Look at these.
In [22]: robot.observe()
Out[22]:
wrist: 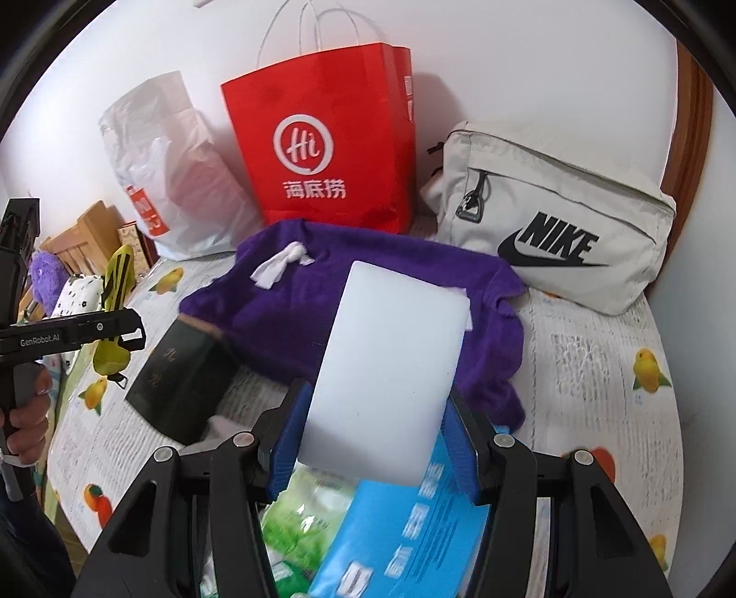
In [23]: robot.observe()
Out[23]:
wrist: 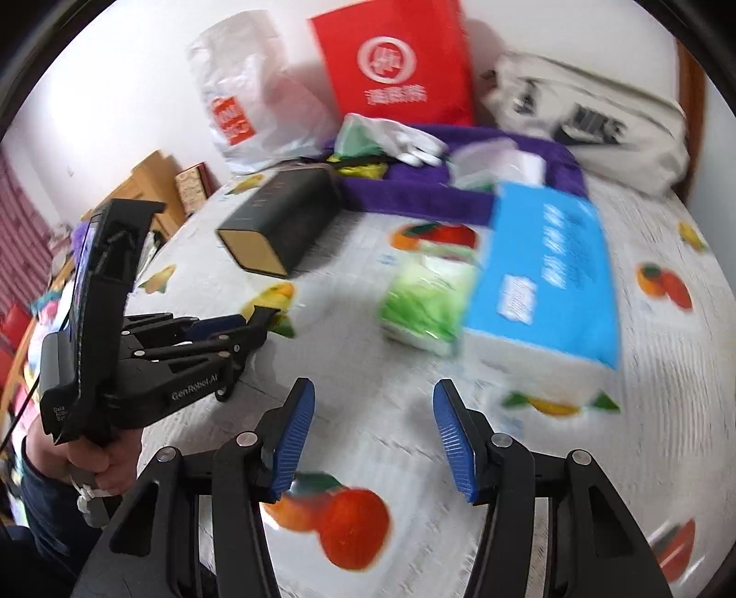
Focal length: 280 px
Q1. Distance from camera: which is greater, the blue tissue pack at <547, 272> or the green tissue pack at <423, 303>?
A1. the green tissue pack

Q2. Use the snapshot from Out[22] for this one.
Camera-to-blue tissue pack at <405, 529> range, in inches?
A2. 5.2in

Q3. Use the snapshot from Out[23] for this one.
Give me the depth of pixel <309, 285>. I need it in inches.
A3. 10.0in

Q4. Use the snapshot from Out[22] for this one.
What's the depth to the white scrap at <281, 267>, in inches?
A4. 14.2in

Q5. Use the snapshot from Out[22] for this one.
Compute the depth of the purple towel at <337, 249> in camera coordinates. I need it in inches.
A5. 15.3in

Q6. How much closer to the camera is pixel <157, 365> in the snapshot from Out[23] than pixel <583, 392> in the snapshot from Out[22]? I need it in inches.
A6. 4.4in

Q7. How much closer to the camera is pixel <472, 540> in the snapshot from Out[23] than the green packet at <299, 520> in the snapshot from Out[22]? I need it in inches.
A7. 2.2in

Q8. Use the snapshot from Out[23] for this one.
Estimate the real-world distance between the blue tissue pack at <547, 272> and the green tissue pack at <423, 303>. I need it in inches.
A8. 3.2in

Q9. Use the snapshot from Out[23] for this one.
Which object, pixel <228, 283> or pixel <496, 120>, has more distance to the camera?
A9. pixel <496, 120>

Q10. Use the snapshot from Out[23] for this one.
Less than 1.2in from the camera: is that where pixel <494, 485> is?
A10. no

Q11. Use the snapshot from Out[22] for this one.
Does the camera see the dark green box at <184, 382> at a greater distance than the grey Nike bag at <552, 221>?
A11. no

